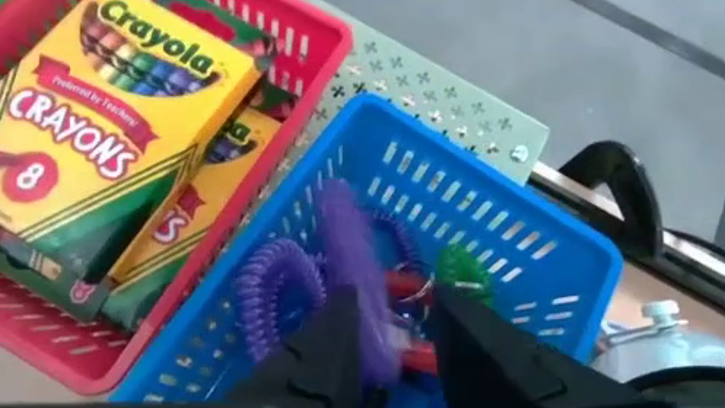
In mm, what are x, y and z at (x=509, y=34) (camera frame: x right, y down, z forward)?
(375, -433, 1209)

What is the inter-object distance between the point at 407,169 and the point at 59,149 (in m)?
0.12

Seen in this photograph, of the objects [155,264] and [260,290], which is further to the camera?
[155,264]

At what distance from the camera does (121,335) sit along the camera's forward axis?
164 millimetres

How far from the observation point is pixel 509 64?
1173mm

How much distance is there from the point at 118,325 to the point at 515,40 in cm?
123.6

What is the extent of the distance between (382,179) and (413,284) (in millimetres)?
42

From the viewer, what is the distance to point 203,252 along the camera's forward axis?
5.58 inches

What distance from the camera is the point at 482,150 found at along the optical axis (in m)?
0.24

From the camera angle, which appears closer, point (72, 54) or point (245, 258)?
point (245, 258)

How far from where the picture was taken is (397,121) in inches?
6.50

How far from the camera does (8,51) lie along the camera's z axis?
0.17m

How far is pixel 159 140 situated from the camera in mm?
162

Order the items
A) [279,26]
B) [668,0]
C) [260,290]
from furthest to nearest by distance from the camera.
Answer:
[668,0] → [279,26] → [260,290]

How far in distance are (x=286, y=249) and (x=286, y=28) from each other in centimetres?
9.1

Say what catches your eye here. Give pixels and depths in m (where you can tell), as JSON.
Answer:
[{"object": "blurred purple coil band", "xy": [349, 242]}, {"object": "blue basket", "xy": [524, 249], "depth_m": 0.173}]

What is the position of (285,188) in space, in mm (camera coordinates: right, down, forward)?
(-25, -5, 152)

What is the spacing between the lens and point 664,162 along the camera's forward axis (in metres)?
1.14
